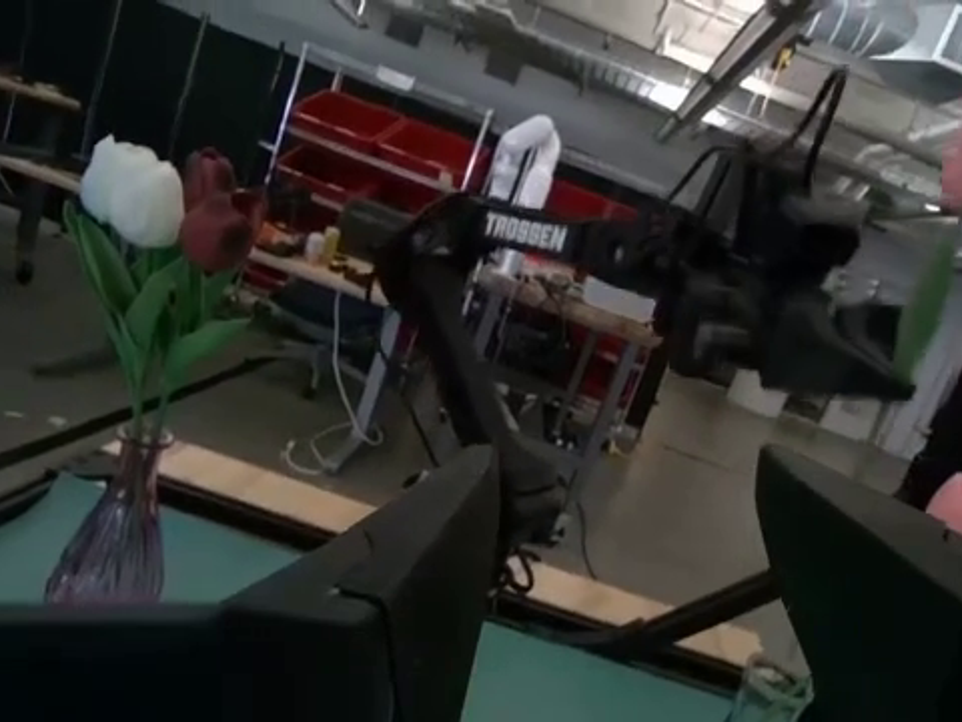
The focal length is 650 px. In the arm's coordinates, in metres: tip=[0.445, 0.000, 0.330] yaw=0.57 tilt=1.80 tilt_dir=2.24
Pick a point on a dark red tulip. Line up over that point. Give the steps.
Dark red tulip: at (209, 171)
Where the gripper would land: below the picture
Error right in the picture: about -0.244 m
Error up in the picture: about 0.264 m
Picture right, in the arm's axes = (cos(yaw), sin(yaw)) = (cos(0.57), sin(0.57)) = (0.842, 0.540)
Picture up, in the arm's axes = (-sin(yaw), cos(yaw)) = (-0.540, 0.842)
Move = error right * picture right + error up * picture up = -0.244 * (0.842, 0.540) + 0.264 * (-0.540, 0.842) = (-0.348, 0.091) m
Goal = tip + move = (0.445, 0.000) + (-0.348, 0.091) = (0.097, 0.091) m
Length of the move = sqrt((-0.348)^2 + 0.091^2) = 0.360 m
Lined up before moving (within 0.02 m)? 0.360 >= 0.02, so no
